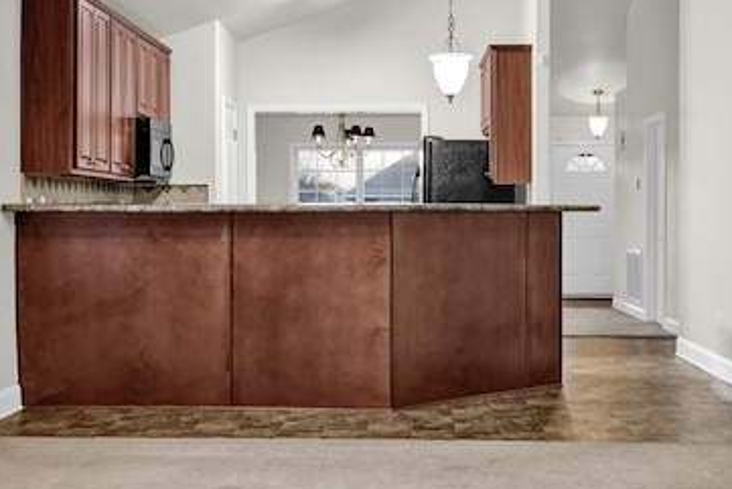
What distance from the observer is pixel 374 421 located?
4677mm

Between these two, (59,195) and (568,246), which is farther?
(568,246)

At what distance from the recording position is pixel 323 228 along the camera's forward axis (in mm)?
4891

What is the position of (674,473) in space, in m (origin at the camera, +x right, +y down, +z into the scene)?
(1.23, 0.92, 3.71)

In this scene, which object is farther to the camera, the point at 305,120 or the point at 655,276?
the point at 305,120

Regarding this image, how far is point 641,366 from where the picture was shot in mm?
6431

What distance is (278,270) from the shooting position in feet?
16.1

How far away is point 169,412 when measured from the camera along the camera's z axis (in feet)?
16.1

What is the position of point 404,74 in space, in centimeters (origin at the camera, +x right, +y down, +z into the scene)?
(38, -169, 908)

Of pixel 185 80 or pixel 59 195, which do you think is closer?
pixel 59 195

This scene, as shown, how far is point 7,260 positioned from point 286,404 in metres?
1.68

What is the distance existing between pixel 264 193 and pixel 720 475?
9.56 meters

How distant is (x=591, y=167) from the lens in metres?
11.8

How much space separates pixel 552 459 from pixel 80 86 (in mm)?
3196

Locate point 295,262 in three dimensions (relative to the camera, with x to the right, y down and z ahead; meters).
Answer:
(-0.38, 0.10, 4.91)

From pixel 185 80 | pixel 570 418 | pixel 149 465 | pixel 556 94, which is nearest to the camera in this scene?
pixel 149 465

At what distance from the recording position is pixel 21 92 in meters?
4.97

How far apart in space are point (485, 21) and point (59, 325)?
545 centimetres

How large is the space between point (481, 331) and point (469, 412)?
0.57 meters

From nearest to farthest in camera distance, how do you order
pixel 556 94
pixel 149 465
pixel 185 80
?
pixel 149 465 < pixel 185 80 < pixel 556 94

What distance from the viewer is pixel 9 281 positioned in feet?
16.1

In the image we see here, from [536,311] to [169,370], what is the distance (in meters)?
2.17

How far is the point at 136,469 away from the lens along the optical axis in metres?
3.75
